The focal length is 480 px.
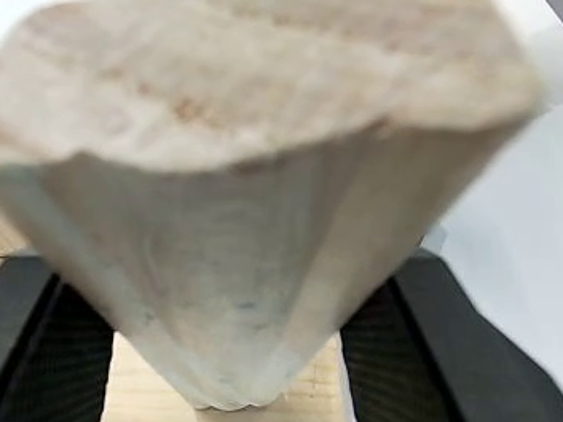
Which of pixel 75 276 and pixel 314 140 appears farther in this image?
pixel 75 276

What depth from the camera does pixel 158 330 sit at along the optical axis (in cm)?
7.7

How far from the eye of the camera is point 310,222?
2.04 inches

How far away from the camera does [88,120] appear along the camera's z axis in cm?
4.2

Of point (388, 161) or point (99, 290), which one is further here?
point (99, 290)

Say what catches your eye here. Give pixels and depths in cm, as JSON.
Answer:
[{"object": "tilted leg", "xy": [251, 155], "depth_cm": 4.1}]

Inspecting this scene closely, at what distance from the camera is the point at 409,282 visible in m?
0.07

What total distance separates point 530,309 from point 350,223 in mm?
231

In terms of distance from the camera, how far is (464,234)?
0.28m

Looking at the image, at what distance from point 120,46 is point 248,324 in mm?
46

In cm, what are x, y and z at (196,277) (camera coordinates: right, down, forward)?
(-1.1, 0.9, 6.1)

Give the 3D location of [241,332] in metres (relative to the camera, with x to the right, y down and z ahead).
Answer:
(-0.006, 0.019, 0.077)

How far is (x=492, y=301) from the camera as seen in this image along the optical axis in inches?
10.01

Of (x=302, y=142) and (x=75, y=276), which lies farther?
(x=75, y=276)

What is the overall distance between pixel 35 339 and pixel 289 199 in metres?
0.04

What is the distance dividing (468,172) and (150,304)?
0.146 feet

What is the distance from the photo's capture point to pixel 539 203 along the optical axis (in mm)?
291

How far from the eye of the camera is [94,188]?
45 millimetres
